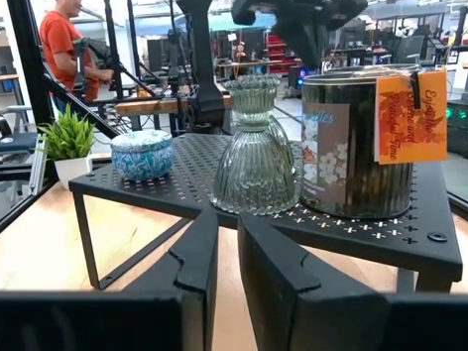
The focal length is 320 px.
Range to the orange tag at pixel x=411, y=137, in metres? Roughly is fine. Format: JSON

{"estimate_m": 0.18}

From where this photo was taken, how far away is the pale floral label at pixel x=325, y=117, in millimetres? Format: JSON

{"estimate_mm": 202}

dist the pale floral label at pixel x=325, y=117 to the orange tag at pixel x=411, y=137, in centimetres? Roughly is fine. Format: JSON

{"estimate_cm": 5}

